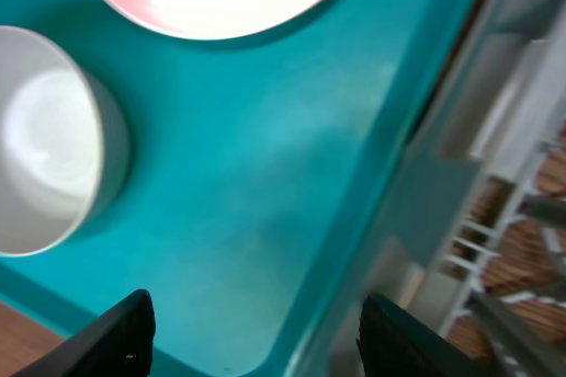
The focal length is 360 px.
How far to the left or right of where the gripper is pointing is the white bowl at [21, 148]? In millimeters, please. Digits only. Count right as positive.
-157

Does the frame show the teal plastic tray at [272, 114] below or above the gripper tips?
Above.

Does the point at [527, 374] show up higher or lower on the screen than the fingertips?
Lower.

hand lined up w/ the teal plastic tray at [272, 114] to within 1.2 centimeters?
No.

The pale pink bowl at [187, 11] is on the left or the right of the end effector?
left

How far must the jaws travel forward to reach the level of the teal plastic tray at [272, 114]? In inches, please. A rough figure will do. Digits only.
5

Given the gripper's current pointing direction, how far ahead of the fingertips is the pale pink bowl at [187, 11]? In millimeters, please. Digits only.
149

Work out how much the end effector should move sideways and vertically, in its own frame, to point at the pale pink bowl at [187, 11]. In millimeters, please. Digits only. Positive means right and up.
-40, 75

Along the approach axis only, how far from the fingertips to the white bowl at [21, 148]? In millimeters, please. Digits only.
150

